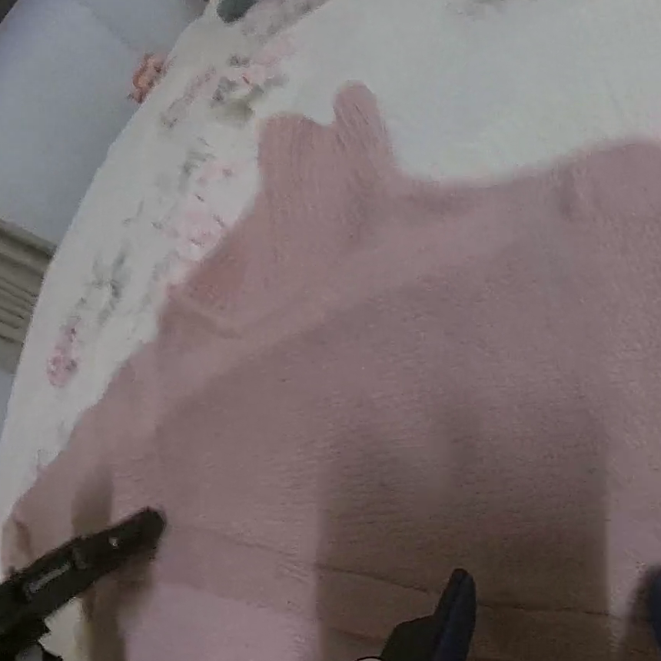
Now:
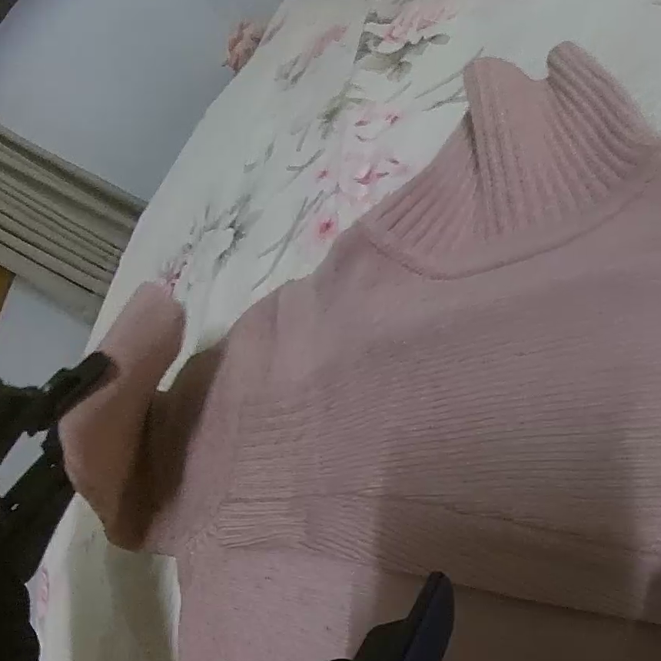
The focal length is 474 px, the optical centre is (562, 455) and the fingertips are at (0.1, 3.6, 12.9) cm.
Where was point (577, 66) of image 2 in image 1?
[351, 111]
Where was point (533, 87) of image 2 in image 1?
[320, 134]
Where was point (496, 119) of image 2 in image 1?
[276, 178]
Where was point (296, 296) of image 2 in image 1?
[142, 359]
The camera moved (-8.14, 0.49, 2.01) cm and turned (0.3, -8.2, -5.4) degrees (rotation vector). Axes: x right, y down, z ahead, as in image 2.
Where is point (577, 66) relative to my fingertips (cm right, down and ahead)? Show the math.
In image 1: (351, 111)
Lens distortion: too large to triangulate
Depth by eye ≈ 19.6 cm
Right of the camera ≈ 0.8 cm
Down from the camera ≈ -21.5 cm
Offset = (right, down, depth) - fingertips = (0.8, -21.5, 19.6) - (0.1, 3.6, 12.9) = (0.7, -25.1, 6.7) cm
If I closed now, would that point be between the fingertips? no
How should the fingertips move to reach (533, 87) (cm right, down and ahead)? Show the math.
In image 1: (320, 134)
Lens distortion: too large to triangulate
Depth by eye ≈ 20.7 cm
Right of the camera ≈ -1.6 cm
Down from the camera ≈ -20.8 cm
Offset = (right, down, depth) - fingertips = (-1.6, -20.8, 20.7) - (0.1, 3.6, 12.9) = (-1.7, -24.4, 7.8) cm
If I closed now, would that point be between the fingertips? no
